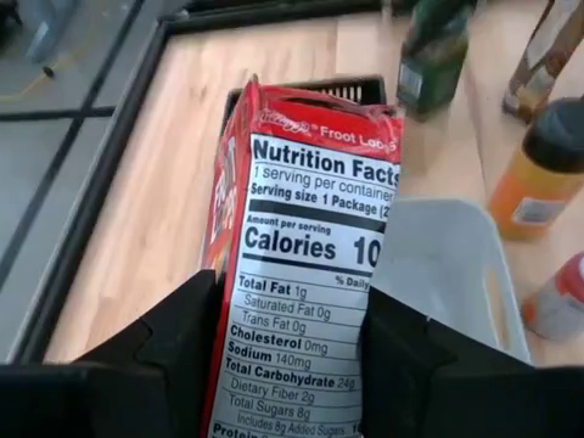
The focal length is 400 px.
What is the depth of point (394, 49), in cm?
46.9
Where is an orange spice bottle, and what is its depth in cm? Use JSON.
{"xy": [576, 132], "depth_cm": 23.5}
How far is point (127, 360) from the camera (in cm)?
6.0
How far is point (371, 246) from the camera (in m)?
0.081
